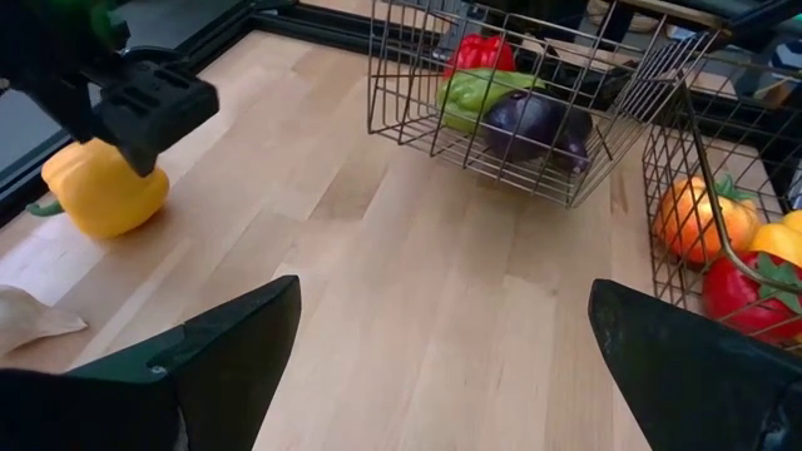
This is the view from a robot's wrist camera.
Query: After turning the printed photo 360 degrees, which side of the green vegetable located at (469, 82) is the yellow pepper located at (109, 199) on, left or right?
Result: left
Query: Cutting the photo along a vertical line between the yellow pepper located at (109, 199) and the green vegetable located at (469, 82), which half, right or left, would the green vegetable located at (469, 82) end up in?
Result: right
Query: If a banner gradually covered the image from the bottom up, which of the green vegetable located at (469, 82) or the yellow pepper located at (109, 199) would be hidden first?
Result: the yellow pepper
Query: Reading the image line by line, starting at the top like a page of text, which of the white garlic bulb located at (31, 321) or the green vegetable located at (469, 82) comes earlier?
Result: the green vegetable
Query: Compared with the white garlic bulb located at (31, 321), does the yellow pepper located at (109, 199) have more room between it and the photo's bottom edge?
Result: yes
